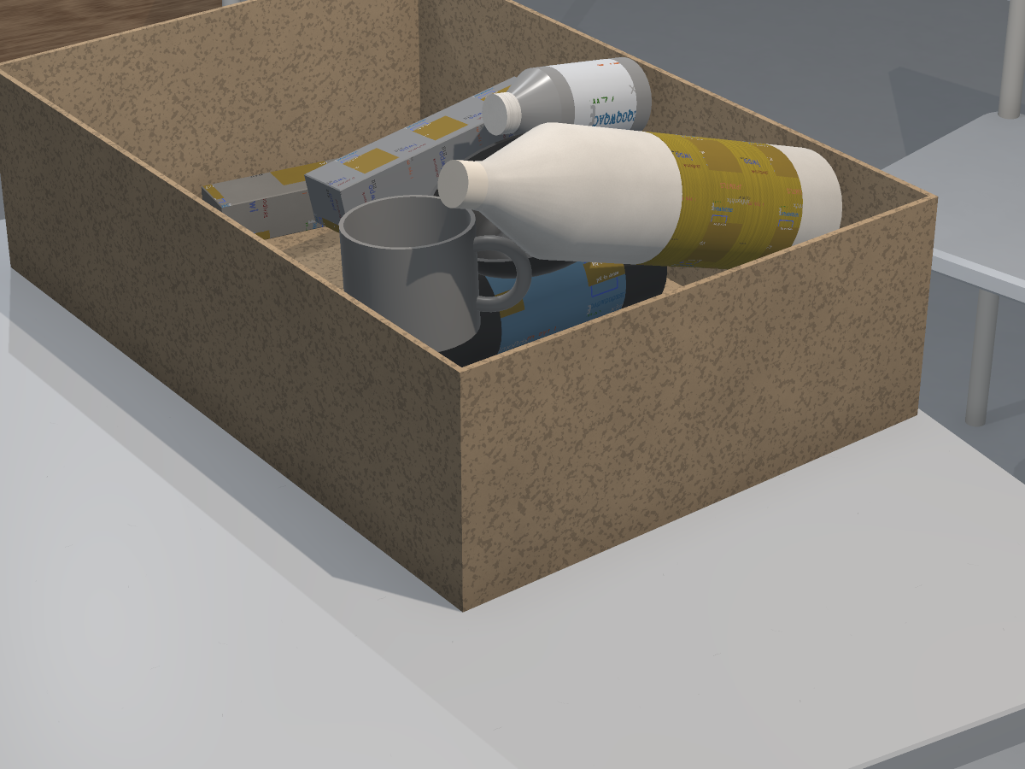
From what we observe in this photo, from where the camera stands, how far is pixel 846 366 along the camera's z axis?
1.646 m

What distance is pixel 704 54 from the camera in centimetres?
456.2

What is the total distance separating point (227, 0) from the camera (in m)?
3.604

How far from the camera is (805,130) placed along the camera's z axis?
4.252 metres

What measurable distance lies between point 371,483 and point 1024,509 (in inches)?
17.09

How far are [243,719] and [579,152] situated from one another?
0.410m

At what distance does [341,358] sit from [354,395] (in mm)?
25

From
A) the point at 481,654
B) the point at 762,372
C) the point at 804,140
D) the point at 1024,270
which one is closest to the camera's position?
the point at 481,654

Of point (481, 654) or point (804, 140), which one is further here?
point (804, 140)

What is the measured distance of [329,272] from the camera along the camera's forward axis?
1.904 metres

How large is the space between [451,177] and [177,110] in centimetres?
51.2

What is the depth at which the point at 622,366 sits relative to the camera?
150.7 cm

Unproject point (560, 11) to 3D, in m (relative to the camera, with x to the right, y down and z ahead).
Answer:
(0.095, -0.730, 4.757)

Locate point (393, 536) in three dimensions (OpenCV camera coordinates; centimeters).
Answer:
(-7.6, 9.7, 154.7)

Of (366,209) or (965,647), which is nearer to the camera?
(965,647)

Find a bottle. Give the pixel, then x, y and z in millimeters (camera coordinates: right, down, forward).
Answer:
[647, 196], at (86, -120, 1553)

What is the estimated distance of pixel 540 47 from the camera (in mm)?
1940

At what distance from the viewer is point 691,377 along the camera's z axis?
1.551 m
